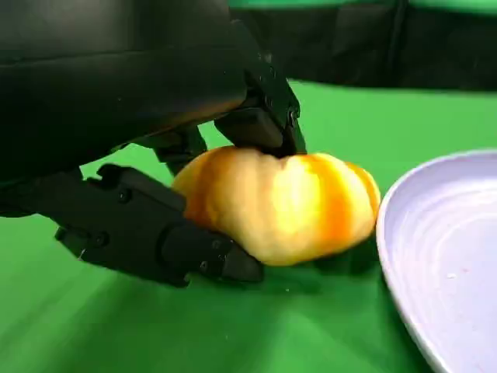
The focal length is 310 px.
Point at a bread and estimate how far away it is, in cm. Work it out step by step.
Position in the image: (283, 203)
Edge pixels: (270, 265), (279, 158)
Size in the image = √((279 - 270)² + (265 - 158)²) = 107 px
Physical size ≈ 4.4 cm
Depth = focal length × physical size / size in the image = 310 × 4.4 / 107 = 12.7 cm
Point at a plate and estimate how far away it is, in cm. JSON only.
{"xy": [446, 265], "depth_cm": 13.6}
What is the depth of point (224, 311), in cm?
12.6
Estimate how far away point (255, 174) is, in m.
0.123
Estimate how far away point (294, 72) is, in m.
0.775
